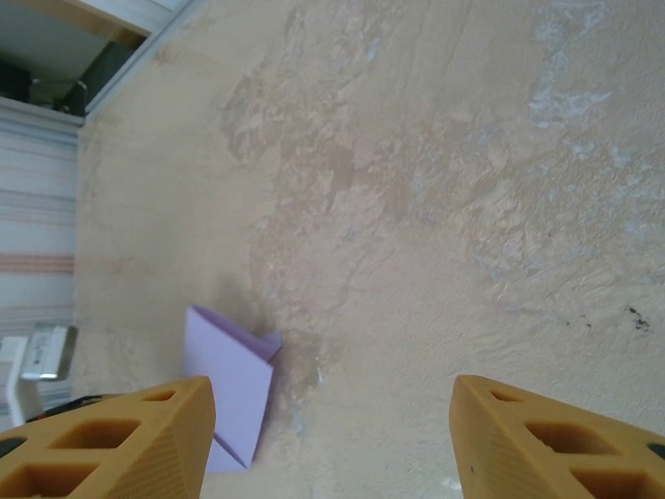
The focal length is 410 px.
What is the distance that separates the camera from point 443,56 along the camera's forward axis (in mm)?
227

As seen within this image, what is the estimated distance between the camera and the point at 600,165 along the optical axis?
173 mm

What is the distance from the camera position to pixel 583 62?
179mm

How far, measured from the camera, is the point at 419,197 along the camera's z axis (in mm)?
233

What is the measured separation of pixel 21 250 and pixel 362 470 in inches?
26.42

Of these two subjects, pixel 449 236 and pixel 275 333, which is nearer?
pixel 449 236

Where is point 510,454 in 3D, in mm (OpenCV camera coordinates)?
(29, 33, 65)

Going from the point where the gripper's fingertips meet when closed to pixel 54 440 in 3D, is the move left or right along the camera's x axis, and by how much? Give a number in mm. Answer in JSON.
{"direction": "left", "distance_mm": 44}

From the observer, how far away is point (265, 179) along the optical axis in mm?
330

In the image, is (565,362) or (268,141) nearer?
(565,362)

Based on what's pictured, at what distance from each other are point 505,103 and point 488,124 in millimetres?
12

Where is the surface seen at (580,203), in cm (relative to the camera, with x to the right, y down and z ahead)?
(10.9, -1.9, 17.7)

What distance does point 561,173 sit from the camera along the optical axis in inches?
7.20

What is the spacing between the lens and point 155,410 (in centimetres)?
7.4

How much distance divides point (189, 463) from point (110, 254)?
1.823 ft

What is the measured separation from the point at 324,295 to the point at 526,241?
134 millimetres

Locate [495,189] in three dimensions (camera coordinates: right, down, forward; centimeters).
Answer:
(8.2, -2.9, 20.3)

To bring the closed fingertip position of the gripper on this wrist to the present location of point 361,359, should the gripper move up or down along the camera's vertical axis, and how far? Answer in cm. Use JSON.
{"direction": "down", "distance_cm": 3.6}

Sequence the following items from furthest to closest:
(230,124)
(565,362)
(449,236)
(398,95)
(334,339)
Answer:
(230,124) → (334,339) → (398,95) → (449,236) → (565,362)

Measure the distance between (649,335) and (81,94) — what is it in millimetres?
3772

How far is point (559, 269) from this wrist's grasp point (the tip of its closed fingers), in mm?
136

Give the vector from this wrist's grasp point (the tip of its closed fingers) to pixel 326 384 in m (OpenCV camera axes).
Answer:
(-0.003, 0.057, 0.179)

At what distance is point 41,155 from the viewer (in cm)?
68.7

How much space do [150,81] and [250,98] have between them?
0.23 meters

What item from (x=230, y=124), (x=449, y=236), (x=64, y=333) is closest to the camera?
(x=449, y=236)

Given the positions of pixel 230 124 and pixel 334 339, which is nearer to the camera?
pixel 334 339

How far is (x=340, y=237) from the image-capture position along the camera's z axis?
0.27 m
